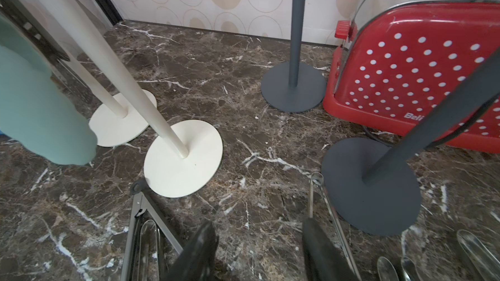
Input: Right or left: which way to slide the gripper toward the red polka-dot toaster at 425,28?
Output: right
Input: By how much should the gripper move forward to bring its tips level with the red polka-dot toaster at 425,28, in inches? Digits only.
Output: 6.3
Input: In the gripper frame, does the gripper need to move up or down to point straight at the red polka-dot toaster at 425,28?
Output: up
